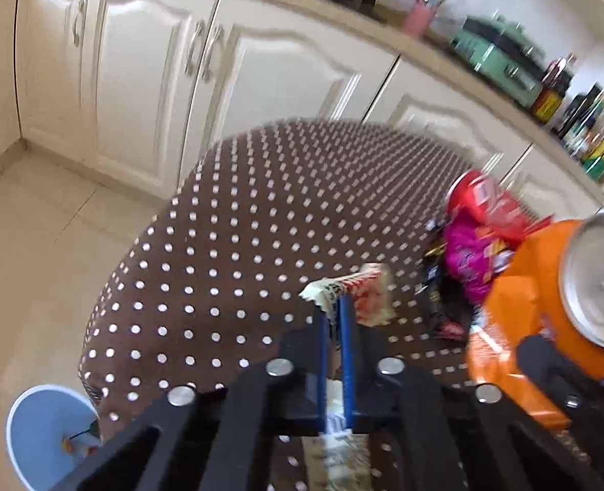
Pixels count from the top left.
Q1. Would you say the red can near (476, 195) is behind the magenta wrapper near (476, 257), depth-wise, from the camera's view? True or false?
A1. true

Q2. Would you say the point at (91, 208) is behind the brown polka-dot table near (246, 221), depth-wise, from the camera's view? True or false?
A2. true

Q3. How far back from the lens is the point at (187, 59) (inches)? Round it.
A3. 25in

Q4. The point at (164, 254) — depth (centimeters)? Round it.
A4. 15cm

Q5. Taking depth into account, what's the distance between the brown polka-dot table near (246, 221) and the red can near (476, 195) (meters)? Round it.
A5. 0.18m

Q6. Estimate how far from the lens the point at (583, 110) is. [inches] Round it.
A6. 25in

